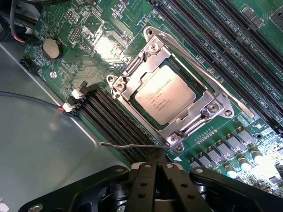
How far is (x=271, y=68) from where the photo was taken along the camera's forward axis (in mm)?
125

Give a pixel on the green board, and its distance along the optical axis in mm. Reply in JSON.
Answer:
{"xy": [95, 70], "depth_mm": 173}

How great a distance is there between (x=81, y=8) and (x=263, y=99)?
0.173 metres

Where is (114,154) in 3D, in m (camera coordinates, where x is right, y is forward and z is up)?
(-0.030, 0.198, -0.053)

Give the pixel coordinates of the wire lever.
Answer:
(128,145)

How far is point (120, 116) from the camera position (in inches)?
7.01

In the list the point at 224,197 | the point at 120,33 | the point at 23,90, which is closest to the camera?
the point at 224,197

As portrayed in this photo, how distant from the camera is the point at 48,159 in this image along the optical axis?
5.78 inches

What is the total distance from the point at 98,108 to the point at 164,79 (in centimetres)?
7.8

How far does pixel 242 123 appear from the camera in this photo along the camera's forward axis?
14.5 centimetres

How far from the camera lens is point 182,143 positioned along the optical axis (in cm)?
16.8

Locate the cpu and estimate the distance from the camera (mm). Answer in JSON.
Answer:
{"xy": [165, 95], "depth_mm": 150}

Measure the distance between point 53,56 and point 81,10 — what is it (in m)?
0.055

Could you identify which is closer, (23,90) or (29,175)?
(29,175)

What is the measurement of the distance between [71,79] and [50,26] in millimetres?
55

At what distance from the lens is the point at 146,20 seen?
0.144 meters

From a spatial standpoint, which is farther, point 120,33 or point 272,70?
point 120,33

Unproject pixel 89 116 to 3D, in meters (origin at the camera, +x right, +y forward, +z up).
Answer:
(-0.055, 0.187, -0.009)

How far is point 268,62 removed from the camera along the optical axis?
0.124 meters

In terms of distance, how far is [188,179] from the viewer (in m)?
0.091
